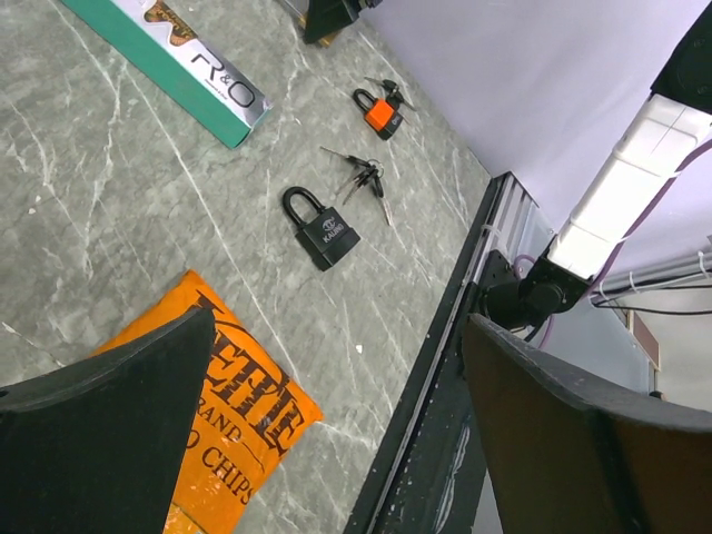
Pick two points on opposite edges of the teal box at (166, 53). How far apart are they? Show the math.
Actual size ≈ 5.8 cm
Endpoints: (147, 76), (189, 27)
Size in pixels = √((189 − 147)² + (76 − 27)²) = 65 px
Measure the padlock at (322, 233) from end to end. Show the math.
Actual size ≈ 8.6 cm
Endpoints: (285, 193), (343, 256)
Size in pixels = √((343 − 285)² + (256 − 193)²) = 86 px
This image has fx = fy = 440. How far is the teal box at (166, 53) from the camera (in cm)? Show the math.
Distance from the camera = focal length × actual size / size in pixels = 440 × 5.8 / 65 = 39.3 cm
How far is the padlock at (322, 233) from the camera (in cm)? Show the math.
Distance from the camera = focal length × actual size / size in pixels = 440 × 8.6 / 86 = 44.0 cm
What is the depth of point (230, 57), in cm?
46.1
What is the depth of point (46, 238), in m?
0.31
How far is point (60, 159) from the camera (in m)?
0.33
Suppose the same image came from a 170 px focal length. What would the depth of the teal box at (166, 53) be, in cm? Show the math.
Distance from the camera = focal length × actual size / size in pixels = 170 × 5.8 / 65 = 15.2 cm
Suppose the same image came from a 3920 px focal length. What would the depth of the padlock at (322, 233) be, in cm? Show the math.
Distance from the camera = focal length × actual size / size in pixels = 3920 × 8.6 / 86 = 392.0 cm
